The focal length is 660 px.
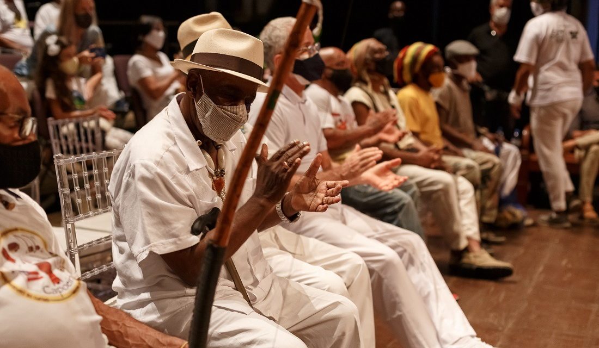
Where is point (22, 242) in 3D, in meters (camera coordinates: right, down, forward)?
(-0.55, 0.14, 1.33)

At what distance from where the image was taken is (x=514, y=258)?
15.2 ft

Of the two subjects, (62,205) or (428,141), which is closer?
(62,205)

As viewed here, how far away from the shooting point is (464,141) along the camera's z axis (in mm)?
5012

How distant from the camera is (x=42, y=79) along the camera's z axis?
14.4ft

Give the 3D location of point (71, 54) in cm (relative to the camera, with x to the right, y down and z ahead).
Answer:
(-155, -82, 453)

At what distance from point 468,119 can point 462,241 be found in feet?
4.07

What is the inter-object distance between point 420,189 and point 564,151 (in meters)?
2.49

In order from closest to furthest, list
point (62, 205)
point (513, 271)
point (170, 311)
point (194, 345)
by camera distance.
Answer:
point (194, 345) < point (170, 311) < point (62, 205) < point (513, 271)

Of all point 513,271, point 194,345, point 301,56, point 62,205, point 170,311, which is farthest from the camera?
point 513,271

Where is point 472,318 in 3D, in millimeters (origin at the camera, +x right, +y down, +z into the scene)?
(911, 762, 3488)

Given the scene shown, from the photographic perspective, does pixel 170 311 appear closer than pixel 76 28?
Yes

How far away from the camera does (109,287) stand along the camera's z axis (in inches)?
141

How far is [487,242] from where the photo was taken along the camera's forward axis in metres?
5.00

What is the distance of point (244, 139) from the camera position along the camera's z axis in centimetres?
227

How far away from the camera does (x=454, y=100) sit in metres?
5.02

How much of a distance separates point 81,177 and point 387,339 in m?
2.26

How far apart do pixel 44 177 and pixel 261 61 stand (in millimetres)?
2925

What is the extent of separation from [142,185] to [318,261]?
103 cm

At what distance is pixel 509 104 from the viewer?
616cm

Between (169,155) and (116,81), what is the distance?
13.9 feet

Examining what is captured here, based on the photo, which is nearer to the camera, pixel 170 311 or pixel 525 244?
pixel 170 311

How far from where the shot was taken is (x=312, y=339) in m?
2.10
